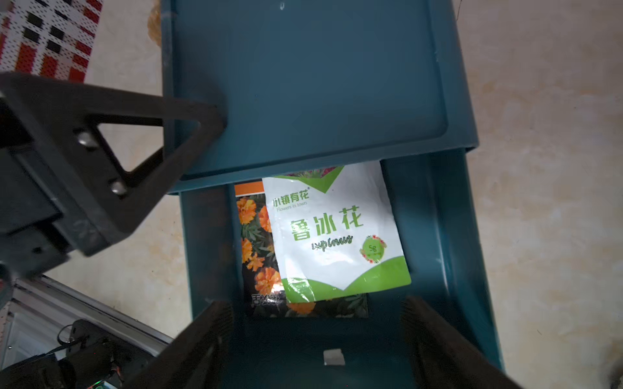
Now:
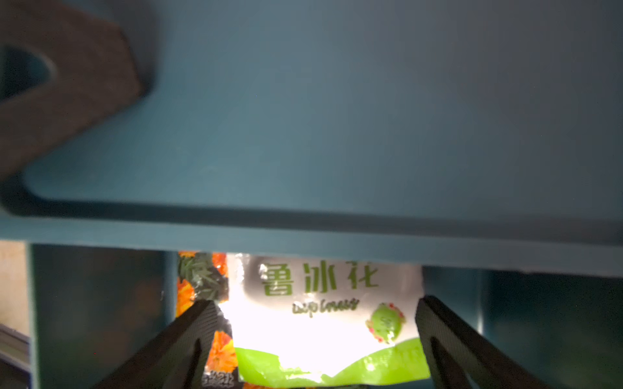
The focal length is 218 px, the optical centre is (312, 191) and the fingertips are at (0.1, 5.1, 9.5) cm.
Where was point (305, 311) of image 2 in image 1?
[319, 247]
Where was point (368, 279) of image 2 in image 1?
[356, 221]
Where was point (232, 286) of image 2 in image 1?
[274, 237]
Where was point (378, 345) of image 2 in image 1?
[370, 265]
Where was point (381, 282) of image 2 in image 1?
[364, 222]
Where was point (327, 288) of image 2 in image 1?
[330, 230]
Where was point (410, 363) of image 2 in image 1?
[394, 274]
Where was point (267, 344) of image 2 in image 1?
[300, 272]
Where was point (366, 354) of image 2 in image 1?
[363, 272]
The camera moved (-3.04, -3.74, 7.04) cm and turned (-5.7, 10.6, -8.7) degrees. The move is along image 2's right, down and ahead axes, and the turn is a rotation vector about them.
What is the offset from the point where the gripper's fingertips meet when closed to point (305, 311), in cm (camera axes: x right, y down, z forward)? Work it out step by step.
Match in image 1: (319, 247)
Lens distortion: small
Corrected for the turn = (319, 247) rotated by (5.7, -10.6, 8.7) degrees = (272, 222)
Disparity in y = 222 − 311 = -89 px
Pixels from centre = 222 − 191 = 31 px
Depth = (focal length × move down − pixels from centre × move ahead) ÷ disparity = (218 × (-3.74) − 31 × 7.04) ÷ (-89) = (-815.32 − 218.24) ÷ (-89) = -1033.56 ÷ (-89) = 11.6 cm
Right of the camera ≈ -0.4 cm
Down from the camera ≈ 6.0 cm
Offset = (right, down, depth) − fingertips = (-0.4, 6.0, 11.6) − (0.1, 5.1, 9.5) = (-0.5, 0.9, 2.1) cm
If I closed now, would that point be between the fingertips? maybe
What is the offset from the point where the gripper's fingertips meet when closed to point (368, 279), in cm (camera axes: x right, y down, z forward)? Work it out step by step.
Match in image 1: (356, 221)
Lens distortion: small
Corrected for the turn = (356, 221) rotated by (5.7, -10.6, 8.7) degrees = (312, 202)
Disparity in y = 202 − 279 = -77 px
Pixels from centre = 202 − 191 = 11 px
Depth = (focal length × move down − pixels from centre × move ahead) ÷ disparity = (218 × (-3.74) − 11 × 7.04) ÷ (-77) = (-815.32 − 77.44) ÷ (-77) = -892.76 ÷ (-77) = 11.6 cm
Right of the camera ≈ 3.0 cm
Down from the camera ≈ 4.3 cm
Offset = (right, down, depth) − fingertips = (3.0, 4.3, 11.6) − (0.1, 5.1, 9.5) = (2.9, -0.8, 2.1) cm
If I closed now, would that point be between the fingertips? no
